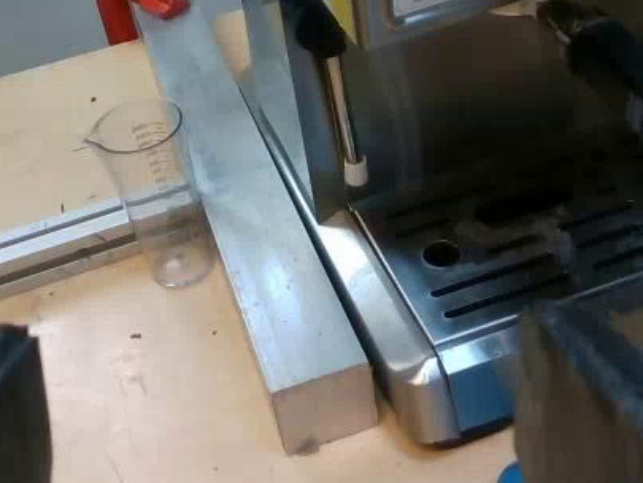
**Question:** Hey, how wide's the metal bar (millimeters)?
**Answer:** 50 mm

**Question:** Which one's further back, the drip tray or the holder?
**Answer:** the drip tray

